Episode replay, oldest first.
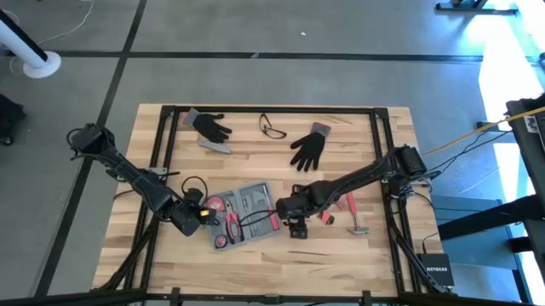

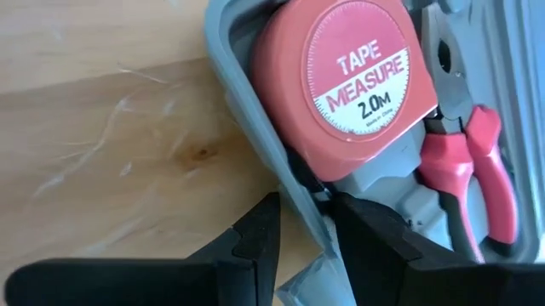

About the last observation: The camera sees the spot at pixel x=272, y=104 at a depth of 9 centimeters.
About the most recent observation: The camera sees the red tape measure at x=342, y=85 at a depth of 9 centimeters.
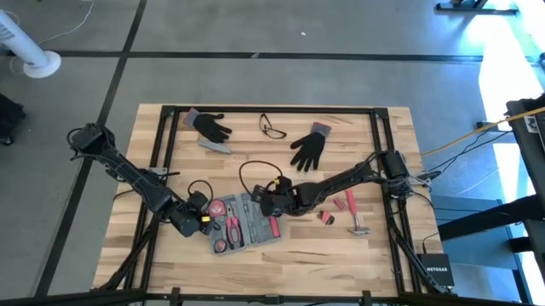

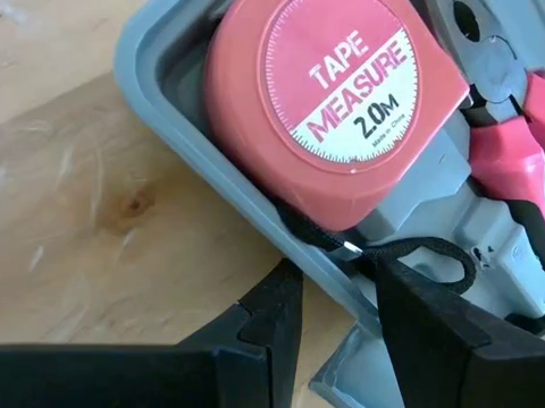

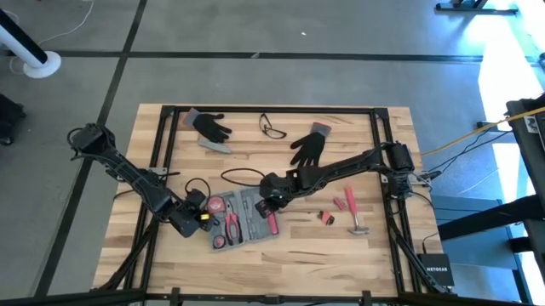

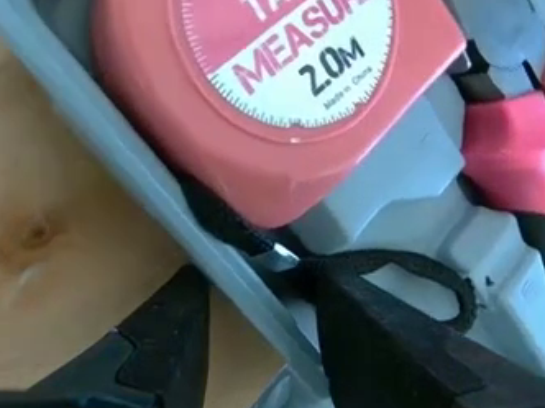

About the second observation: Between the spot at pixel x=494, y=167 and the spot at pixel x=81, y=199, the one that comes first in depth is the spot at pixel x=81, y=199.
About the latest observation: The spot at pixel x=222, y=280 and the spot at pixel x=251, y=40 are 4 centimeters apart.
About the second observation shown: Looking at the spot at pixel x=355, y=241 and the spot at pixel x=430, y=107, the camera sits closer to the spot at pixel x=355, y=241.
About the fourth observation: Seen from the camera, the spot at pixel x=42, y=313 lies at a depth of 9 centimeters.
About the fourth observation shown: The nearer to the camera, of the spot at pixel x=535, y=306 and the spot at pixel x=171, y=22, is the spot at pixel x=171, y=22.
